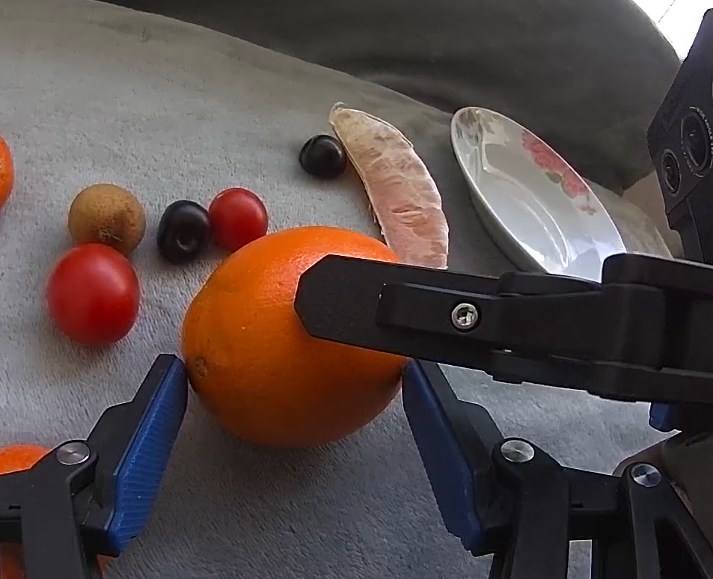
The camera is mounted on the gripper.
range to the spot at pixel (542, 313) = 7 cm
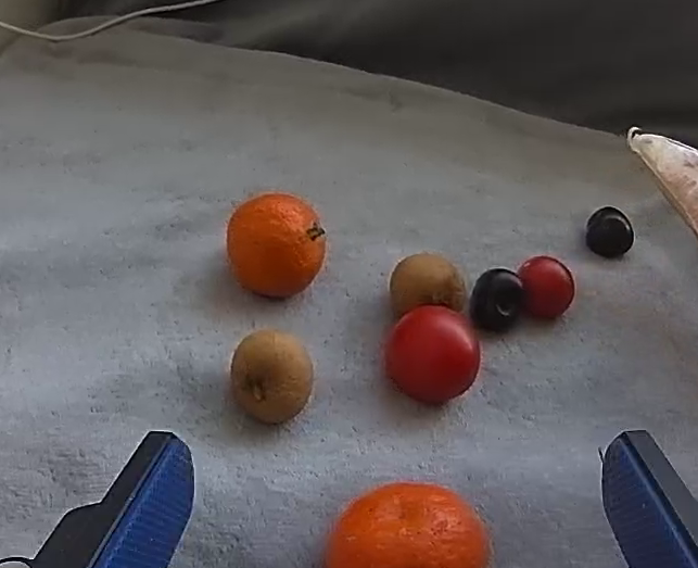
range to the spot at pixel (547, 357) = 25 cm
